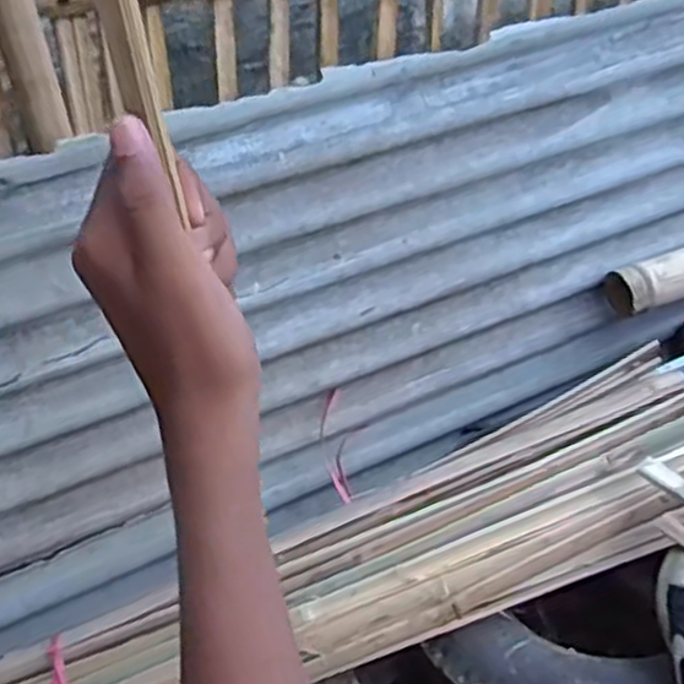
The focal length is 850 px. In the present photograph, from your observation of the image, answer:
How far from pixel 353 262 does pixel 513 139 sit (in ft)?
0.872

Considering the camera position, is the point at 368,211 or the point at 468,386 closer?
the point at 368,211

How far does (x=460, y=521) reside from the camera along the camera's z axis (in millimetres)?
1004

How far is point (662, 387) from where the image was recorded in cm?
106.4

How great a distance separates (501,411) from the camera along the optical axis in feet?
4.189

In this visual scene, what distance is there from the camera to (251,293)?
103.8 cm

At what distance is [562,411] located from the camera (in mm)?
1076

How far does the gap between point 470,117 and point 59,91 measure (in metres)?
0.501

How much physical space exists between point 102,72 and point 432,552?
705 millimetres

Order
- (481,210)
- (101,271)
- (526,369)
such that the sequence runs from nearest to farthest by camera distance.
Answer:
1. (101,271)
2. (481,210)
3. (526,369)

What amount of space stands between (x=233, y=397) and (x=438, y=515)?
718mm

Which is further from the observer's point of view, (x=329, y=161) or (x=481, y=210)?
(x=481, y=210)

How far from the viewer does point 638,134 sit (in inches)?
48.18

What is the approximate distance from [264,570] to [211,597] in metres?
0.024

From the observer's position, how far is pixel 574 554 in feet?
3.273

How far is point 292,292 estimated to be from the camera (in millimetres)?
1069

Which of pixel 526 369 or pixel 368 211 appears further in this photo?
pixel 526 369

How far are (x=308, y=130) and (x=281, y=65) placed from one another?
0.213 meters

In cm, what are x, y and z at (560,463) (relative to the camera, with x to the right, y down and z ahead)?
(26.4, 14.7, 103.9)

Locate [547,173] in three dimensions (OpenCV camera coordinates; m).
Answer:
(0.279, -0.229, 1.184)

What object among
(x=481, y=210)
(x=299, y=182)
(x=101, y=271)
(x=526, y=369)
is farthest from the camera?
(x=526, y=369)

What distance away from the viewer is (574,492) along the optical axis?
3.357 ft

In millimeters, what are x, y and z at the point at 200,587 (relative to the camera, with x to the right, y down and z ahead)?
(-55, 96, 328)
